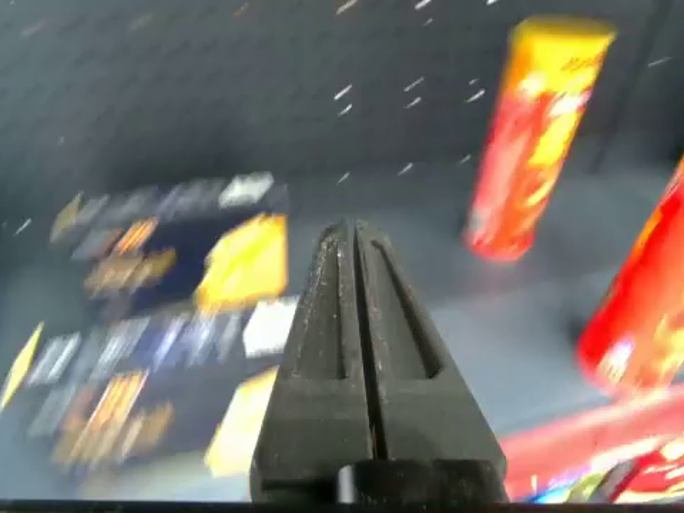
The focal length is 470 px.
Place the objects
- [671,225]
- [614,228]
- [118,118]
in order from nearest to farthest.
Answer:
[671,225], [118,118], [614,228]

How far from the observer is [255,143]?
44.5 cm

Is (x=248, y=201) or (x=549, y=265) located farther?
(x=549, y=265)

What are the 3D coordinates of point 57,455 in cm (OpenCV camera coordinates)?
(-17.8, 12.4, 27.5)

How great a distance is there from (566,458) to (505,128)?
0.244 meters

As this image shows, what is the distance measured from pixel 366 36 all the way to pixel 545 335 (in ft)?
1.009

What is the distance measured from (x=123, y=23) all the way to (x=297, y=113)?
6.51 inches

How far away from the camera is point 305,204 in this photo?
0.509 m

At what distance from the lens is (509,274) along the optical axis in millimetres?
463

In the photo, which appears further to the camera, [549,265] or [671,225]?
[549,265]

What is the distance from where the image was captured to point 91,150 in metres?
0.385

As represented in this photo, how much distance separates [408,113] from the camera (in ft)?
1.632

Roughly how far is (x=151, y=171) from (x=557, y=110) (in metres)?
0.341

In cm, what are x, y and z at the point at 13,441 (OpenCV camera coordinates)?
(-21.1, 11.8, 28.0)

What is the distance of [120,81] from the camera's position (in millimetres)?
363

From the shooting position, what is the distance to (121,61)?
13.96 inches

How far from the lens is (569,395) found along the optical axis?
354 mm

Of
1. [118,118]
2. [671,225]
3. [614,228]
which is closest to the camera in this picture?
[671,225]

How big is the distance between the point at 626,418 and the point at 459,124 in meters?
0.337

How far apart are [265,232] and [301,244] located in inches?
5.88

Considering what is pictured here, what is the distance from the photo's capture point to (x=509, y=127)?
1.216 ft

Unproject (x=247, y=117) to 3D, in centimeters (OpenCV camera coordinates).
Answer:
(-8.8, -12.8, 42.6)

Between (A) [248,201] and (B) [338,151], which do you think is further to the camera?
(B) [338,151]
